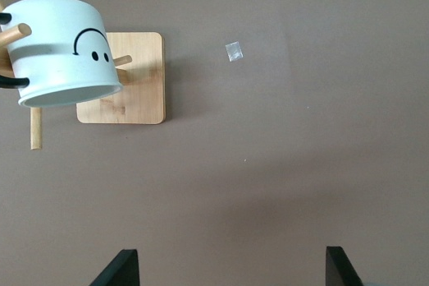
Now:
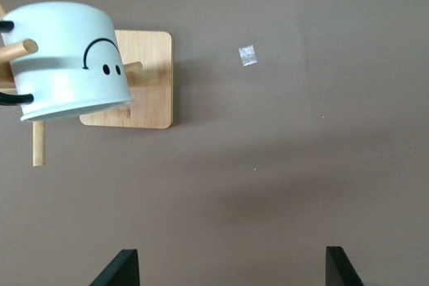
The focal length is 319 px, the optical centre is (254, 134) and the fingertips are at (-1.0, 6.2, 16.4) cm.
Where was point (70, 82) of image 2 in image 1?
[62, 66]
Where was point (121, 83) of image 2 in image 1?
[109, 69]
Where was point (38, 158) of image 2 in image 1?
[36, 142]
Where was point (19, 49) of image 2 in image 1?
[15, 33]
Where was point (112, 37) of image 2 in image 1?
[101, 28]
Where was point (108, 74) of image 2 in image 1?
[97, 60]
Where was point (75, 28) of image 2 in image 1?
[66, 18]
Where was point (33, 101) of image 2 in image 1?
[29, 84]
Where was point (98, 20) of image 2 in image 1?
[87, 13]
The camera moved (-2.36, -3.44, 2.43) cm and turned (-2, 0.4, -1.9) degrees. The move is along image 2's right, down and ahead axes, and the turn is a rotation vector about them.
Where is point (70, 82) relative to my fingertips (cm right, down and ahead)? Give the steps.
In image 1: (62, 66)
Lens distortion: small
Corrected for the turn = (62, 66) rotated by (2, -0.4, 1.9) degrees = (60, 47)
Disparity in y = 47 - 82 = -35 px
Pixels from centre = 47 - 134 = -87 px
Depth = (focal length · move down - pixels from centre · move ahead) / disparity = (319 · (-3.44) - (-87) · 2.43) / (-35) = (-1097.36 - (-211.41)) / (-35) = -885.95 / (-35) = 25.3 cm
Right of the camera ≈ -14.7 cm
Down from the camera ≈ -4.2 cm
From the fingertips = (right, down, depth) - fingertips = (-14.7, -4.2, 25.3) - (-1.0, 6.2, 16.4) = (-13.7, -10.4, 8.9) cm
Between the fingers? no
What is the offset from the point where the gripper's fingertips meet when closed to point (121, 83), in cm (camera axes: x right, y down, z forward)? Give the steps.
In image 1: (109, 69)
Lens distortion: small
Corrected for the turn = (109, 69) rotated by (2, -0.4, 1.9) degrees = (108, 52)
Disparity in y = 52 - 83 = -31 px
Pixels from centre = 52 - 134 = -82 px
Depth = (focal length · move down - pixels from centre · move ahead) / disparity = (319 · (-3.44) - (-82) · 2.43) / (-31) = (-1097.36 - (-199.26)) / (-31) = -898.1 / (-31) = 29.0 cm
Right of the camera = (x - centre x) · depth / focal length = (121 - 254) · 29.0 / 319 = -12.1 cm
Down from the camera = (y - centre y) · depth / focal length = (83 - 134) · 29.0 / 319 = -4.6 cm
From the fingertips = (right, down, depth) - fingertips = (-12.1, -4.6, 29.0) - (-1.0, 6.2, 16.4) = (-11.1, -10.8, 12.6) cm
Between the fingers? no
